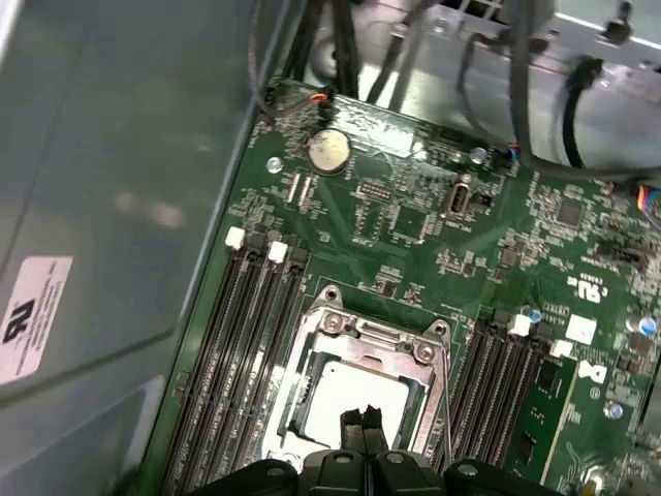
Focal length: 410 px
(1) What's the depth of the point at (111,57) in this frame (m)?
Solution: That's 0.091 m.
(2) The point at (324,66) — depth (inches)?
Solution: Somewhere near 8.6 in.
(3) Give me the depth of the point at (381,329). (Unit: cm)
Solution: I'd say 19.4 cm.
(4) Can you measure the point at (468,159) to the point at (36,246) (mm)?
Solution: Best guess: 180 mm.
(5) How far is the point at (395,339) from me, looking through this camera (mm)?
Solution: I'd estimate 193 mm.
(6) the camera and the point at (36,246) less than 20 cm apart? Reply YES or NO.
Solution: YES
